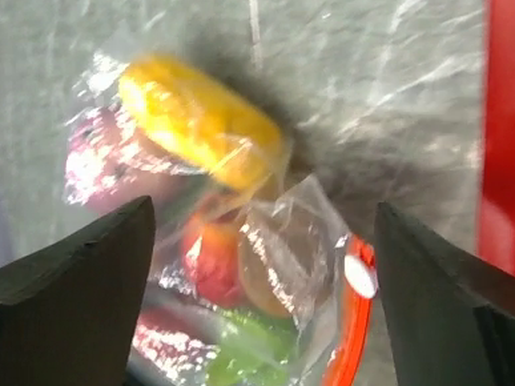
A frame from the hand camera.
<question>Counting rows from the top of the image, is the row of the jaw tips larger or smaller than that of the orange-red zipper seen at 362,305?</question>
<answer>smaller</answer>
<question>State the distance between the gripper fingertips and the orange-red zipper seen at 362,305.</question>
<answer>about 0.062 metres</answer>
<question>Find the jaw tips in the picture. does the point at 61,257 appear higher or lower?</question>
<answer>lower</answer>
